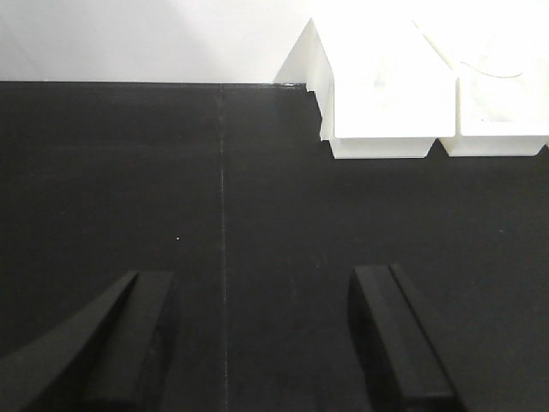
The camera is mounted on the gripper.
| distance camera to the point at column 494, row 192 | 54.0 centimetres |
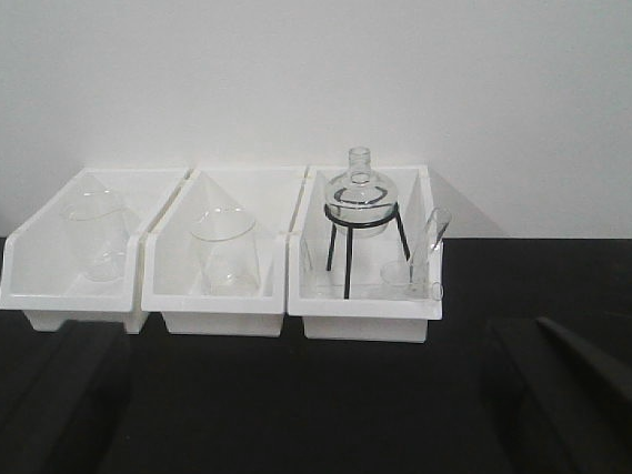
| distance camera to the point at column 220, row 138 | 71.9 centimetres |
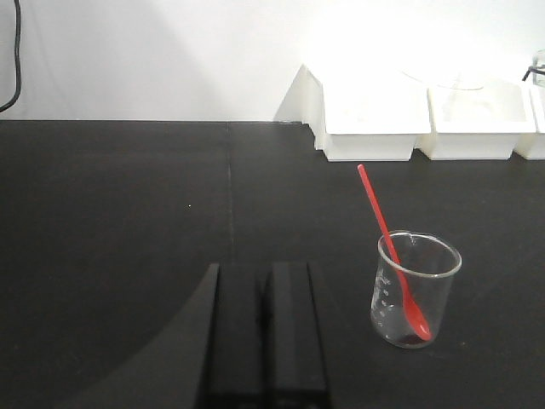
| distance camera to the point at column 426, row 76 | 79.7 centimetres |
